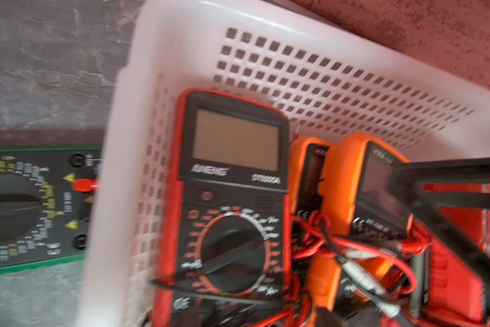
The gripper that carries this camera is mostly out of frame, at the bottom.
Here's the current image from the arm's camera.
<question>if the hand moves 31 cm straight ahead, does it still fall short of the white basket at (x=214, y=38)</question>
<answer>No</answer>
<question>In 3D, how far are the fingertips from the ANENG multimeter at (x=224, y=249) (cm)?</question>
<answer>6.5 cm</answer>
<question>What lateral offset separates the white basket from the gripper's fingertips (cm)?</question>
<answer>Left: 2.8 cm</answer>
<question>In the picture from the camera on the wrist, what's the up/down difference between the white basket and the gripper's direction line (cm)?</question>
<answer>Up: 9.0 cm</answer>
